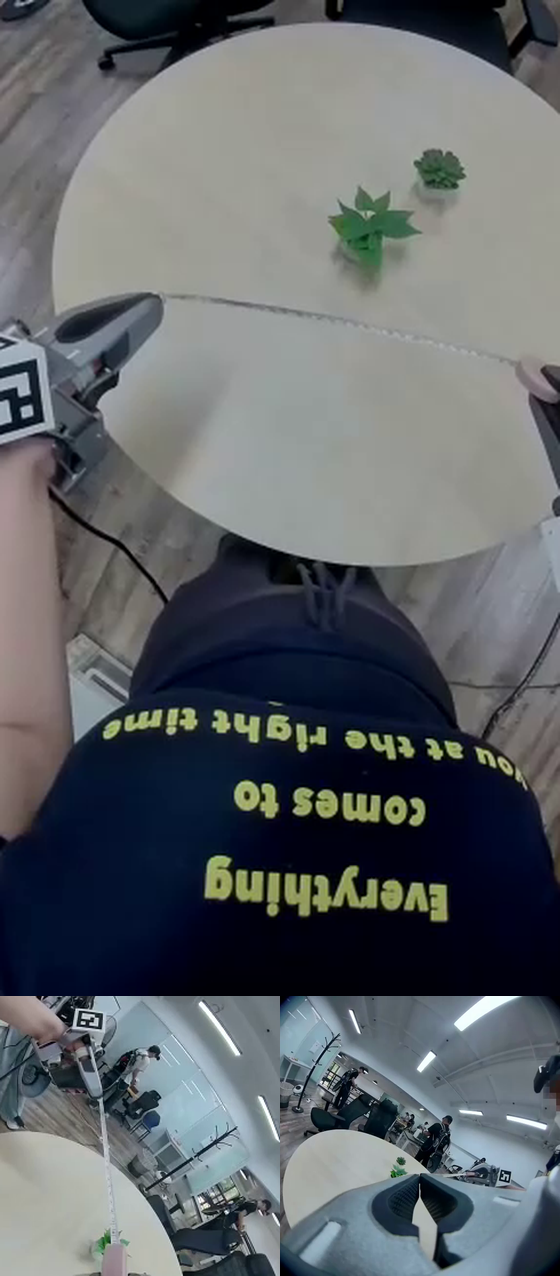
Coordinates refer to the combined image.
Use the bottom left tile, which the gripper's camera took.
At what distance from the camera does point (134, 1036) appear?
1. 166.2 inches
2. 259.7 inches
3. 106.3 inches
1

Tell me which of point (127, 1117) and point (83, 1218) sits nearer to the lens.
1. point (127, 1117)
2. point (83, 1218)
2

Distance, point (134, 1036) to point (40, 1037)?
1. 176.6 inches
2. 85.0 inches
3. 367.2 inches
1

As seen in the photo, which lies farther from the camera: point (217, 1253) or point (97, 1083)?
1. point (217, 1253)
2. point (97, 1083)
1

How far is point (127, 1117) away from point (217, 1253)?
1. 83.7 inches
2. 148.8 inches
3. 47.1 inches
2

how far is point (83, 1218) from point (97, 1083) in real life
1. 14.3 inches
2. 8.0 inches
1

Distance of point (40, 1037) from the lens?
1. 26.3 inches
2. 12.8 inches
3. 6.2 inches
2

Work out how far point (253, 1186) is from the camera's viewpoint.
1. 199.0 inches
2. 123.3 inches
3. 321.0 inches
1

